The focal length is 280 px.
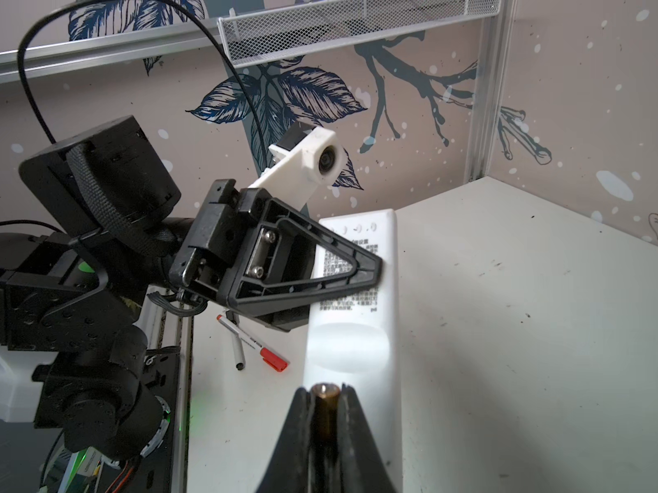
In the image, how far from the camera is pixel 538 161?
1.938ft

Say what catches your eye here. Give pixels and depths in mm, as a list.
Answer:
- battery [325, 390]: 89 mm

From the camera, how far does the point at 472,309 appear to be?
1.288ft

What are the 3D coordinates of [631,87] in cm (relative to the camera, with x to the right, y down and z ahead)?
(46.8, -23.0, 43.0)

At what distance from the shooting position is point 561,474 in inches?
9.75

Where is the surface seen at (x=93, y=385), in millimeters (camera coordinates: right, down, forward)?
(-199, 110, 233)

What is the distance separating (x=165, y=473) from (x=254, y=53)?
516 millimetres

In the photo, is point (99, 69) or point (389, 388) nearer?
point (389, 388)

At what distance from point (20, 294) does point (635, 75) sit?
0.76 metres

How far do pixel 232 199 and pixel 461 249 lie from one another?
0.44 m

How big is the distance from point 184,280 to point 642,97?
660mm

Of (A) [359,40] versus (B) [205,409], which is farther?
(A) [359,40]

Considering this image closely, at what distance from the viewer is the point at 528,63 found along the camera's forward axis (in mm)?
550

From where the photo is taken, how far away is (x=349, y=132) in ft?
1.89

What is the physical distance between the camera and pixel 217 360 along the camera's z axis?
0.39 m

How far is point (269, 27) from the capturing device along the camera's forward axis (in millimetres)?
411

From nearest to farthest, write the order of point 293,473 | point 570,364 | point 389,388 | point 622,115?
point 293,473 → point 389,388 → point 570,364 → point 622,115

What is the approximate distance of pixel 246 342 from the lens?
403mm
